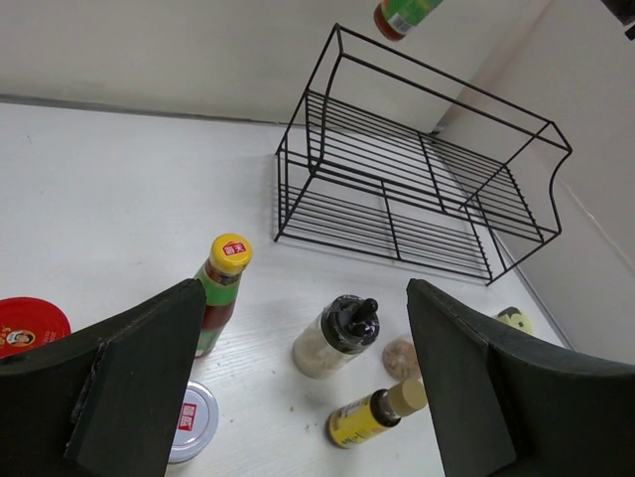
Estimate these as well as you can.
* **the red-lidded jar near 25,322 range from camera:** 0.266 metres
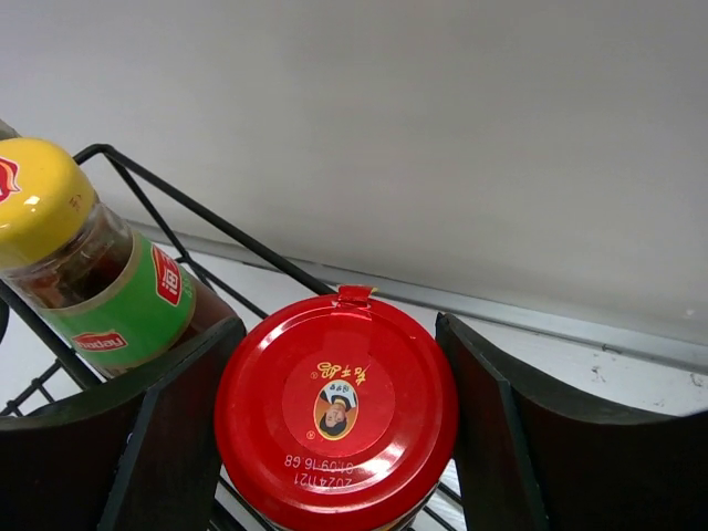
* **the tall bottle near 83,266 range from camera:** 0.110 metres
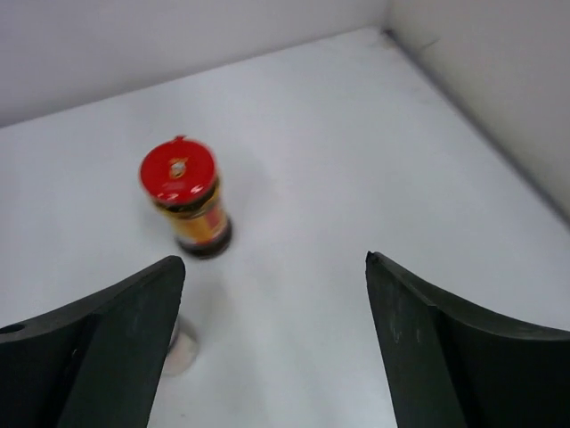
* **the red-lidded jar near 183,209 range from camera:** 0.303 metres
